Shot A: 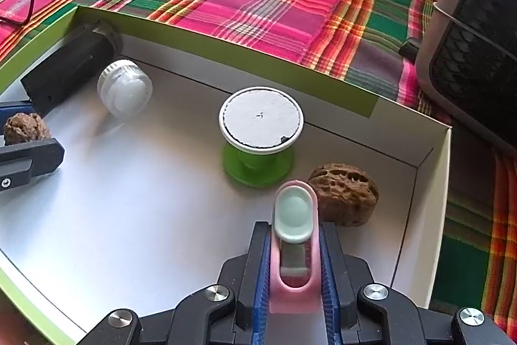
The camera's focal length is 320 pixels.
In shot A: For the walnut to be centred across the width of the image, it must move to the left.
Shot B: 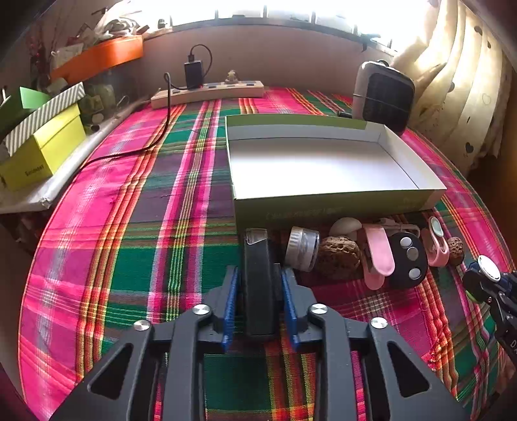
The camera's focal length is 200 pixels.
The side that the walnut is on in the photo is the right.
